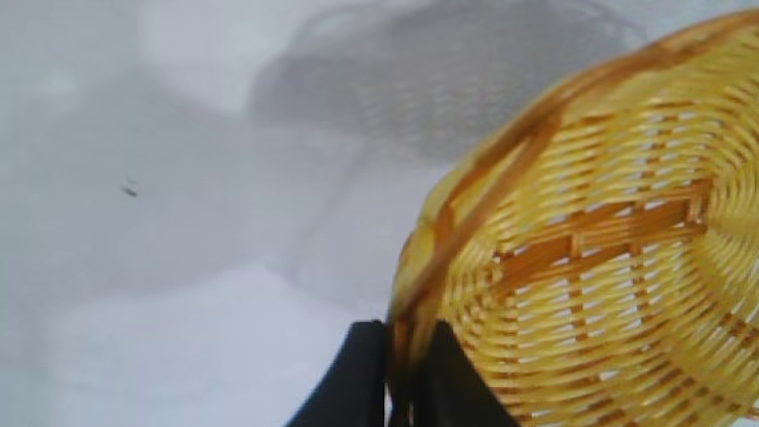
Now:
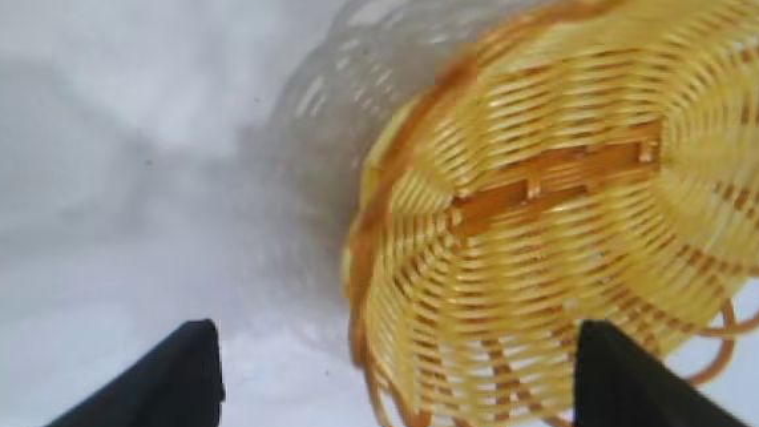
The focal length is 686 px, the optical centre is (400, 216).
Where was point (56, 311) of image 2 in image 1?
[236, 323]
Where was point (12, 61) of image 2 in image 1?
[196, 184]
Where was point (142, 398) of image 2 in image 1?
on the gripper
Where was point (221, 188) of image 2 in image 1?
[323, 237]
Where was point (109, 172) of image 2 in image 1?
[255, 237]
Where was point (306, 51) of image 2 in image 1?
[364, 144]
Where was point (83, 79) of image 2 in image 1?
[234, 186]
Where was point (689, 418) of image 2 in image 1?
on the gripper
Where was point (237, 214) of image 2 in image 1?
[335, 252]
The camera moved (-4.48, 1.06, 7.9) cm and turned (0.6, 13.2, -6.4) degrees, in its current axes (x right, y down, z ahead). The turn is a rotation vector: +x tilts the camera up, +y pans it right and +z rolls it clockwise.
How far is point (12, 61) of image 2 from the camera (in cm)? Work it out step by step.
Match in image 1: (196, 184)
Lens distortion: small
Without the rotation = (196, 184) rotated by (-0.6, -13.2, 6.4) degrees = (14, 154)
Shift in y = 154 - 61 = 93 px
Pixels from centre = 154 - 216 = -62 px
Depth = (focal length × move down - pixels from centre × move ahead) / shift = (686 × 1.06 - (-62) × 7.9) / 93 = (727.16 - (-489.8)) / 93 = 1216.96 / 93 = 13.1 cm
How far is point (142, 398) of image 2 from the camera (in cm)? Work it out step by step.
Match in image 1: it moves with the camera, so can't triangulate
Depth ≈ 9.2 cm
